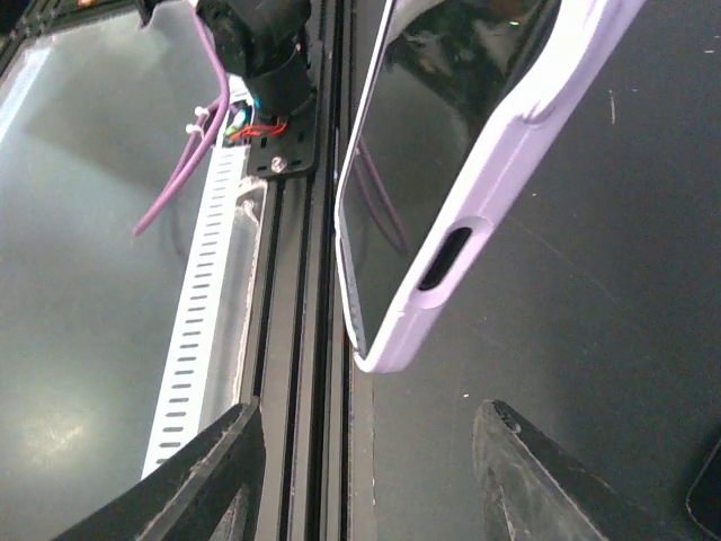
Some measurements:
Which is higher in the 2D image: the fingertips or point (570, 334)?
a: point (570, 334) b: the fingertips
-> a: point (570, 334)
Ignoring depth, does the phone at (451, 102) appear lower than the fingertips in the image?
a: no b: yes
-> a: no
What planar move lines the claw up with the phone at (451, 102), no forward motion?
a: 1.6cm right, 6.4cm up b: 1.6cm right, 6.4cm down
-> a: 1.6cm right, 6.4cm up
